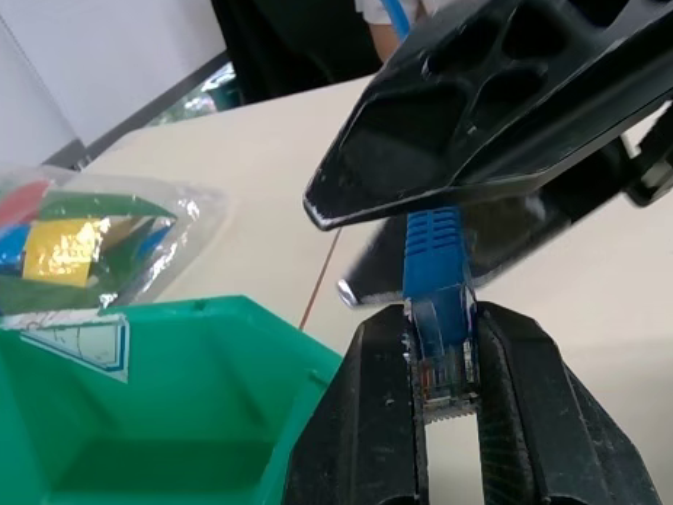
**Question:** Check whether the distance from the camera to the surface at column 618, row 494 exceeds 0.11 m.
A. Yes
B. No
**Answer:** B.

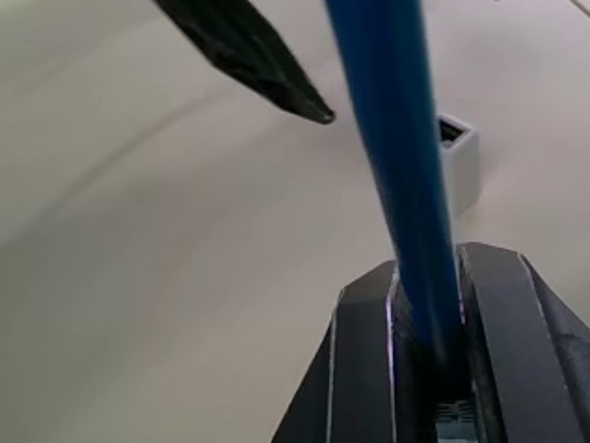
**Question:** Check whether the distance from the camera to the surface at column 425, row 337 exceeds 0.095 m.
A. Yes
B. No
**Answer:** B.

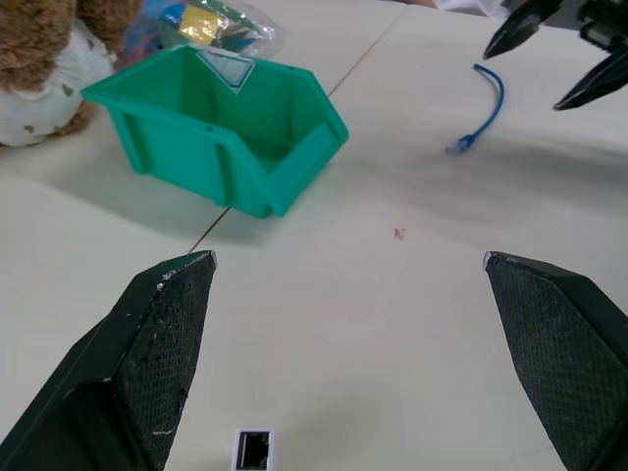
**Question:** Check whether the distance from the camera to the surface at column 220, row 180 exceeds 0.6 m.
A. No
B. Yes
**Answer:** A.

